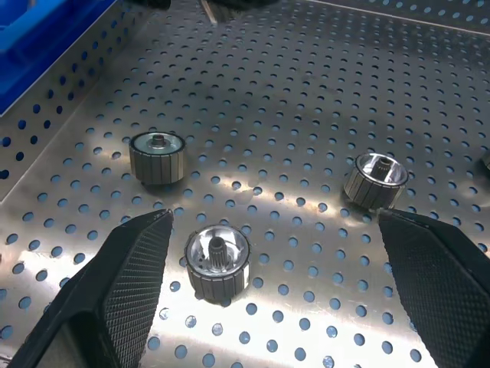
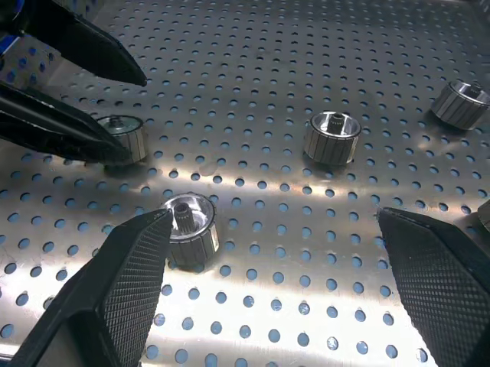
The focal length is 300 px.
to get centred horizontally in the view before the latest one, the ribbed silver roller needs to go right.
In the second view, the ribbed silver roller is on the right.
